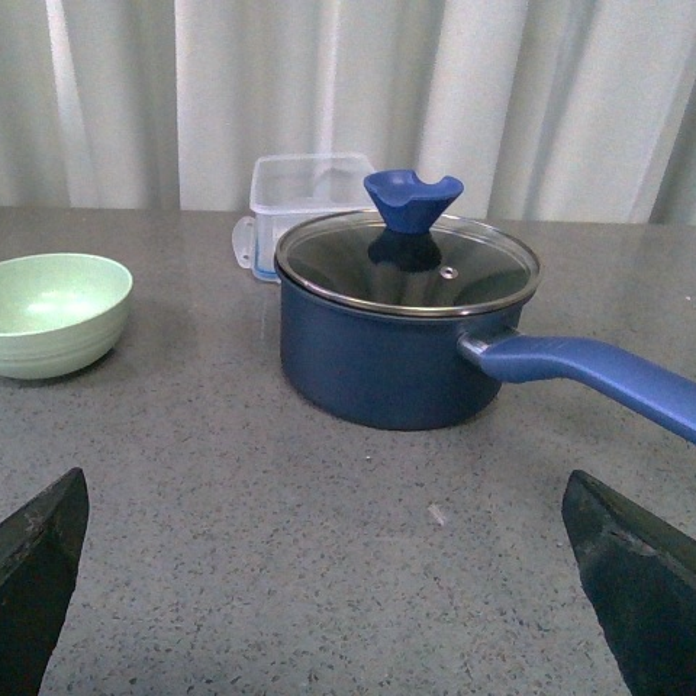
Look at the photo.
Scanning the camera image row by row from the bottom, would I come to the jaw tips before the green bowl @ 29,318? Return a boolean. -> true
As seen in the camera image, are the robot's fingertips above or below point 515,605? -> above
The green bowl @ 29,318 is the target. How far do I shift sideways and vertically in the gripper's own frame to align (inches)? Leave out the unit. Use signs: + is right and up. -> -8.0, -5.5
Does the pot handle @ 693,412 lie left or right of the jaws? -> right
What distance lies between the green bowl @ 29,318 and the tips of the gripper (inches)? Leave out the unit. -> 16.7
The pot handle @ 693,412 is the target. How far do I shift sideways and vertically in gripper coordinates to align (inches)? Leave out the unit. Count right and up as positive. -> 6.4, -2.6
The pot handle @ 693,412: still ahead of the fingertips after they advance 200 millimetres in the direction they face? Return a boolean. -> false
